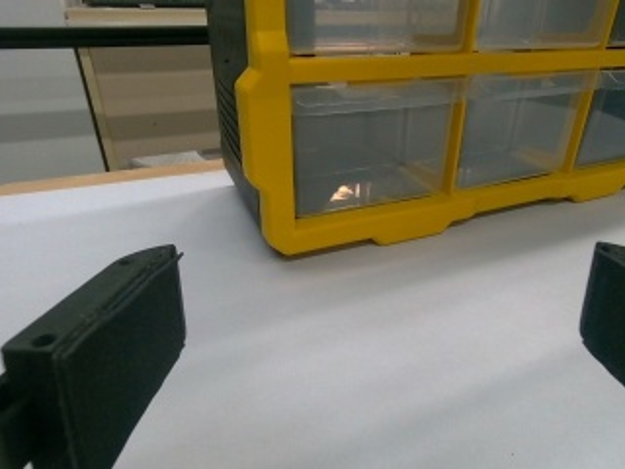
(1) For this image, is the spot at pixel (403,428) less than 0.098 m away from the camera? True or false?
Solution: False
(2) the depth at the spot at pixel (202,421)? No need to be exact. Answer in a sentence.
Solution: Relative to the camera, the spot at pixel (202,421) sits at a depth of 17 cm.
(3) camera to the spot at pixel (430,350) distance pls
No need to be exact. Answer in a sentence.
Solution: Measured from the camera, the spot at pixel (430,350) is 20 cm away.
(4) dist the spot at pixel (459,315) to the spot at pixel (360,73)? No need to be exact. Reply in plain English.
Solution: Straight-line distance, the spot at pixel (459,315) to the spot at pixel (360,73): 14 cm.
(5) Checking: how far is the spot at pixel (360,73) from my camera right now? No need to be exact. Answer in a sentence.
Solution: The distance between the lens and the spot at pixel (360,73) is 23 cm.
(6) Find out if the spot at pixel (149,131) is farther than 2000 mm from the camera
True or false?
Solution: False
